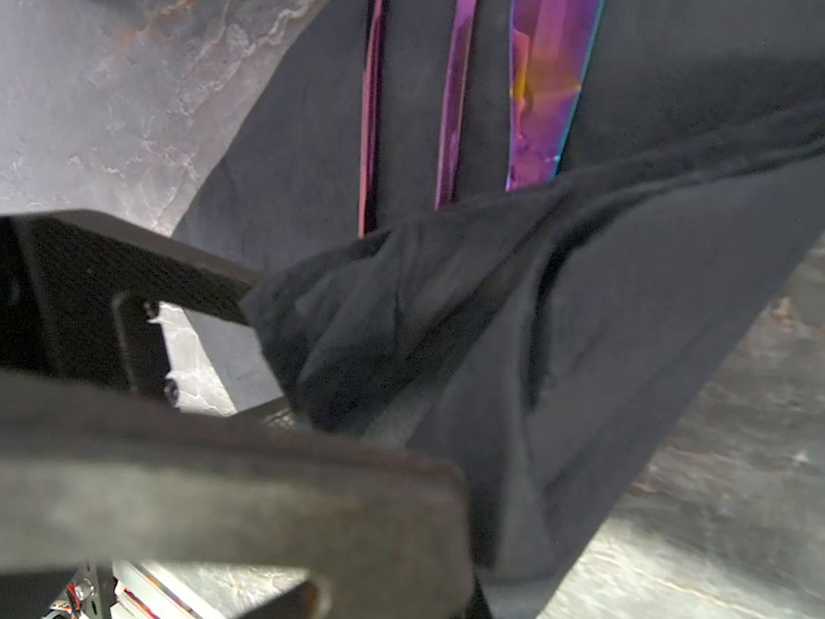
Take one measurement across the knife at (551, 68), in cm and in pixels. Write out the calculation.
True span ≈ 1.7 cm
Edges: (510, 58), (584, 76)
Span in the image = √((584 − 510)² + (76 − 58)²) = 76 px
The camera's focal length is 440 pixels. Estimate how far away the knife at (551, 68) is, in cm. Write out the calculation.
Depth = focal length × true span ÷ span in the image = 440 × 1.7 ÷ 76 = 9.8 cm
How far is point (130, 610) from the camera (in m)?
0.29
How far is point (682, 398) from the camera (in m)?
0.10
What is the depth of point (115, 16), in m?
0.17
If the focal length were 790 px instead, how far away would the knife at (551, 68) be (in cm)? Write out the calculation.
Depth = focal length × true span ÷ span in the image = 790 × 1.7 ÷ 76 = 17.7 cm
